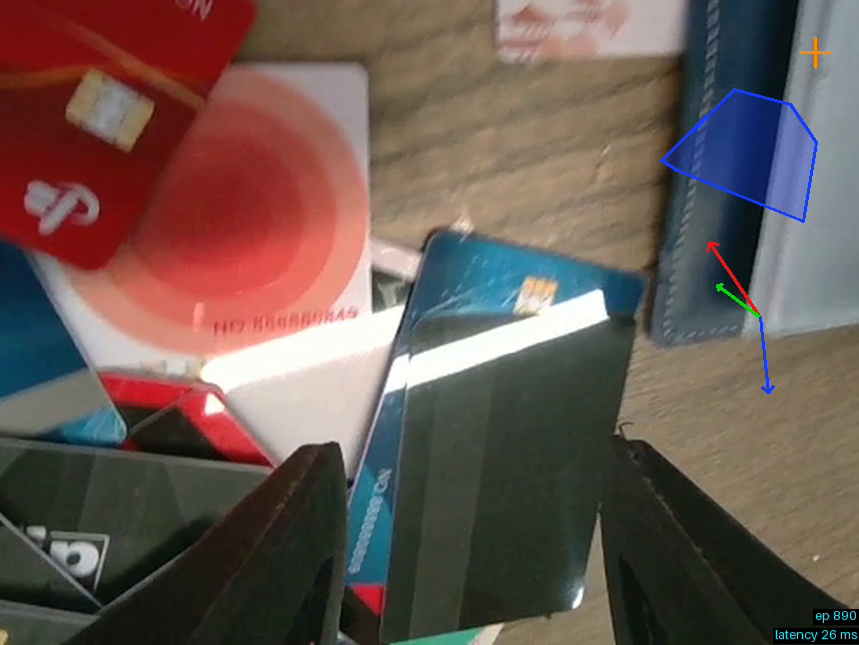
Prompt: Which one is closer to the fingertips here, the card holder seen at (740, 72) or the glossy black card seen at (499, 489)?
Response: It's the glossy black card.

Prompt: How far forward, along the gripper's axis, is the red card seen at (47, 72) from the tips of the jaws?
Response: Something like 3.3 centimetres.

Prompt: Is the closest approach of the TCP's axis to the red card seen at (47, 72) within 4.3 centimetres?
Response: no

